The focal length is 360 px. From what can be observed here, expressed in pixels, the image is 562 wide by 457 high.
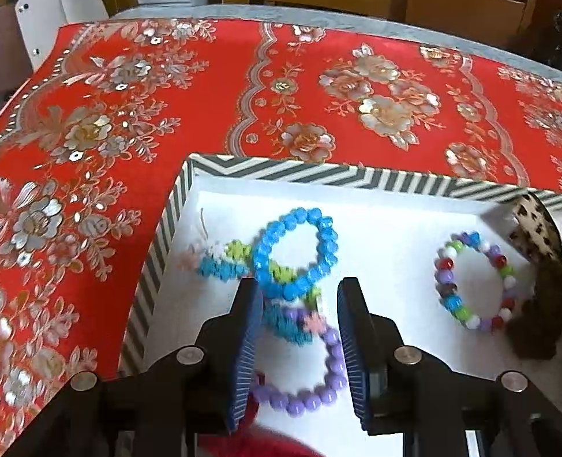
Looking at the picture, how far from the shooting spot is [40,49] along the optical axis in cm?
63.0

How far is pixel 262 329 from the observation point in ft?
0.635

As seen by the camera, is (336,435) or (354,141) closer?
(336,435)

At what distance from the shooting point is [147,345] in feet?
0.551

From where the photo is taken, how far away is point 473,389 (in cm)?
6.4

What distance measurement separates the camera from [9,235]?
21.9 cm

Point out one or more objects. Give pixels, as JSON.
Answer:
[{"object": "pale purple beaded bracelet", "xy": [301, 387]}, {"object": "bright blue beaded bracelet", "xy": [295, 246]}]

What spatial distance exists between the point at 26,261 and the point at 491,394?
27.3 cm

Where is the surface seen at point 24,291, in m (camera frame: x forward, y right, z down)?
(0.196, -0.177, 0.047)

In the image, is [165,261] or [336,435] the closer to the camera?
[336,435]

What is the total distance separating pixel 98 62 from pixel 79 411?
1.383 ft

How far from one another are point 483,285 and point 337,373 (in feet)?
0.385

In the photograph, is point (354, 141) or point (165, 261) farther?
point (354, 141)

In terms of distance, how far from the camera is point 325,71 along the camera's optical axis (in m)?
0.350

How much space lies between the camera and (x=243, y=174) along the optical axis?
0.229 metres

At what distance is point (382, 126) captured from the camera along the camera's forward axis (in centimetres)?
30.2

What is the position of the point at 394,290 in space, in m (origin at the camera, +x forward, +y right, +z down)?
(0.210, 0.070, 0.039)

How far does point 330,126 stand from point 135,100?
0.191m
